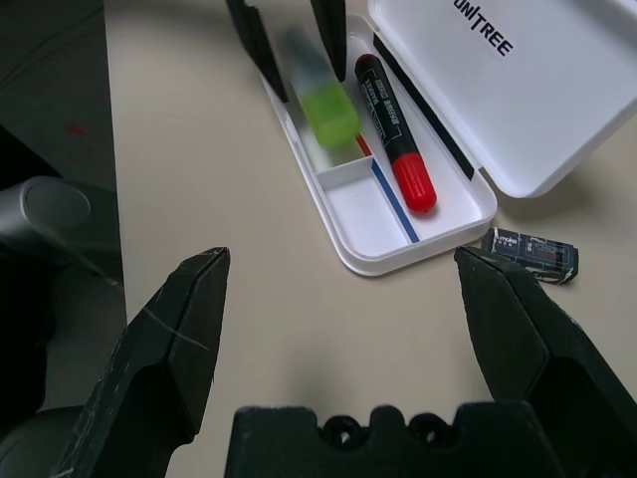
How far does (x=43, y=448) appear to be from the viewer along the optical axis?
0.934 ft

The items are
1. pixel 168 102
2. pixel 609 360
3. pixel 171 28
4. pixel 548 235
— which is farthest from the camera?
pixel 171 28

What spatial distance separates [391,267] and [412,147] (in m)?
0.07

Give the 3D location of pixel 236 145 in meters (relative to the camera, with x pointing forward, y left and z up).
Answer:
(0.249, 0.048, 0.059)

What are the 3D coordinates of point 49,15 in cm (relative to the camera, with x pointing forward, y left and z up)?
(168.2, 114.4, 97.3)

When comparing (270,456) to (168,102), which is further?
(168,102)

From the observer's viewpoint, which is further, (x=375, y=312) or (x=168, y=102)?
(x=168, y=102)

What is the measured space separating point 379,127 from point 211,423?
0.18 m

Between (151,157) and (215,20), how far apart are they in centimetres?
14.8

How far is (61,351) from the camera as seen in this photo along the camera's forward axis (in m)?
0.50

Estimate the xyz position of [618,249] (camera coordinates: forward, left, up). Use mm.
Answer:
(198, -157, -5)

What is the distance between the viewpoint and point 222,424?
0.17 metres

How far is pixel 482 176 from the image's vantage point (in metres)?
0.21

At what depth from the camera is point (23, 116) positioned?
4.504ft

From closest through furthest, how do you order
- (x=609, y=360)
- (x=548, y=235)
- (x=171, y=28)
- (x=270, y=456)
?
(x=270, y=456)
(x=609, y=360)
(x=548, y=235)
(x=171, y=28)

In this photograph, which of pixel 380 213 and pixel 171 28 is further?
pixel 171 28

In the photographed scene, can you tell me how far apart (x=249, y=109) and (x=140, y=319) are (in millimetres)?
210

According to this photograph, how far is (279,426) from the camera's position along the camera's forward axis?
6.0 centimetres

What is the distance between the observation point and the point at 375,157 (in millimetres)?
220

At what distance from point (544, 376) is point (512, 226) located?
15.0cm

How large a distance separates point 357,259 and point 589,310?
4.44 inches

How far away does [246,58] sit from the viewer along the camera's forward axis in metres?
0.29

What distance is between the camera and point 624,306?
0.18 m
